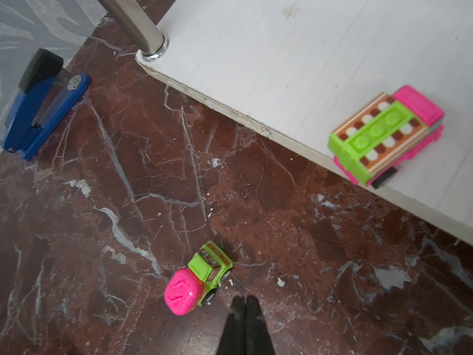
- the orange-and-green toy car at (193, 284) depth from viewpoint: 162 mm
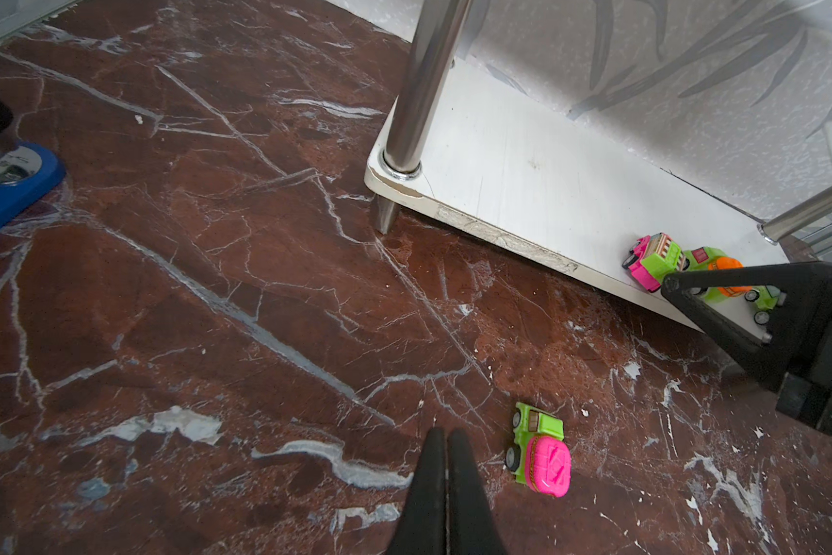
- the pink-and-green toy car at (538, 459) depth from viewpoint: 199 mm
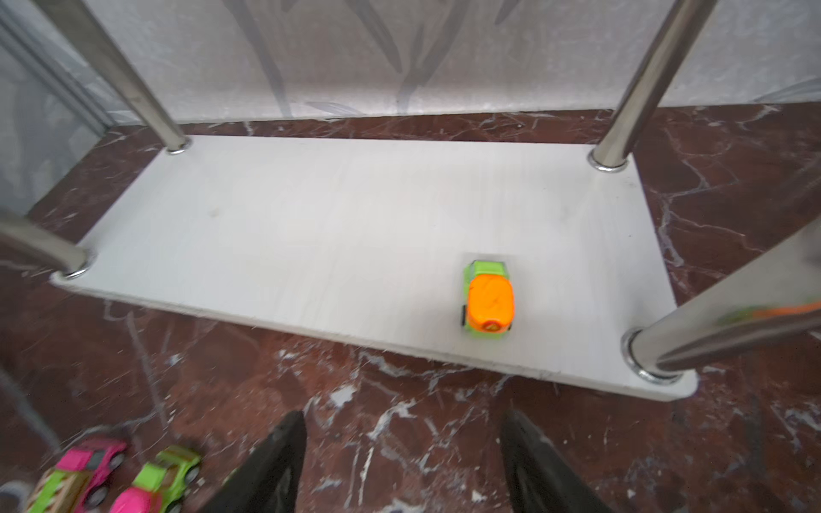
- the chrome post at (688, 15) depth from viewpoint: 165 mm
